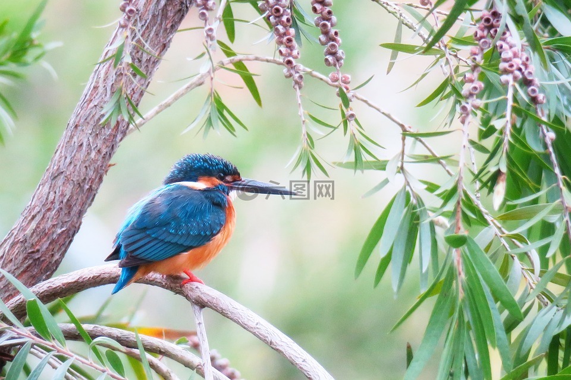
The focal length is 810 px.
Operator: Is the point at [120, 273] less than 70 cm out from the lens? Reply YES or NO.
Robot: YES.
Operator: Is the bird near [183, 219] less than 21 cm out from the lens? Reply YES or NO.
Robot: NO.
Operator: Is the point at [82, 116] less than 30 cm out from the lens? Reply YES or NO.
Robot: NO.
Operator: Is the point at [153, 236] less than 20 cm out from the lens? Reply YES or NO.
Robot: NO.
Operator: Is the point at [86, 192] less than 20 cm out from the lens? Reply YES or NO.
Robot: NO.
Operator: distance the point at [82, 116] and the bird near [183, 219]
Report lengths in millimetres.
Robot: 91 mm.
